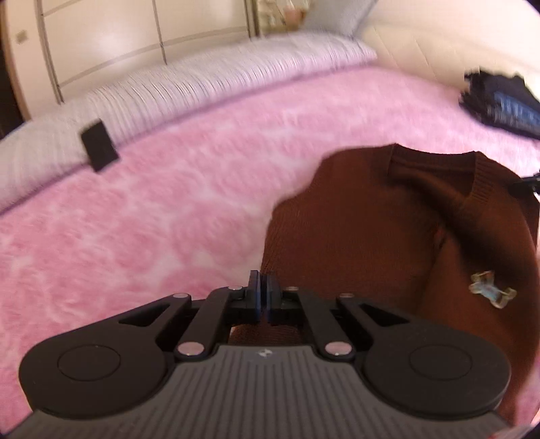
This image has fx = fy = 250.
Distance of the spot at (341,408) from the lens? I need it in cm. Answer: 4.3 cm or so.
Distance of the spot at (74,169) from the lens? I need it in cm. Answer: 51.3 cm or so.
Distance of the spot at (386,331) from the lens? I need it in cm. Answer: 6.8 cm or so.
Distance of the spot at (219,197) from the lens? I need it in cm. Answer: 36.7 cm or so.
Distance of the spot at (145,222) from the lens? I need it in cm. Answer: 33.6 cm or so.
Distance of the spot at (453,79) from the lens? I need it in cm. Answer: 76.6 cm or so.
